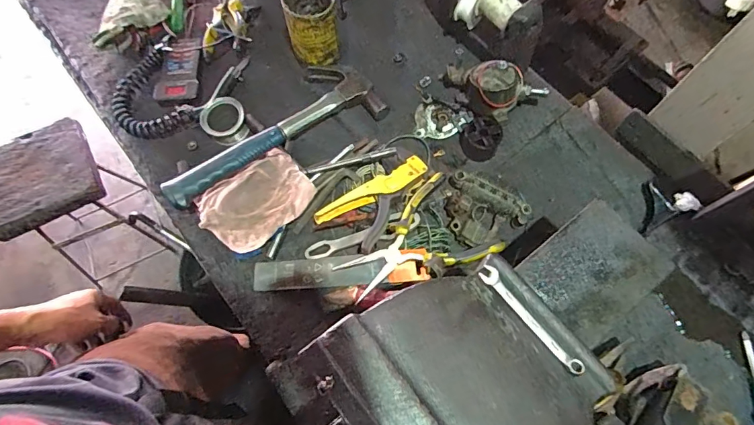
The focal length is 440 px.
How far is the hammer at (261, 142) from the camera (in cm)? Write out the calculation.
Edges: (160, 187), (371, 85)
Physical span parallel to the image plane: about 33.4 cm
Span in the image = sqrt((371 - 160)^2 + (187 - 85)^2) = 234 px
Distance from the camera = focal length * physical span / span in the image = 440 * 33.4 / 234 = 62.8 cm
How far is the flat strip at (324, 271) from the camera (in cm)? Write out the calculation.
Edges: (253, 278), (382, 267)
Physical span parallel to the image plane: about 16.4 cm
Span in the image = sqrt((382 - 253)^2 + (278 - 267)^2) = 129 px
Distance from the camera = focal length * physical span / span in the image = 440 * 16.4 / 129 = 55.9 cm
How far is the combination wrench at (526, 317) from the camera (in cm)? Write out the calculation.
Edges: (481, 266), (584, 373)
Physical span parallel to the image plane: about 12.5 cm
Span in the image = sqrt((584 - 481)^2 + (373 - 266)^2) = 149 px
Distance from the camera = focal length * physical span / span in the image = 440 * 12.5 / 149 = 36.9 cm
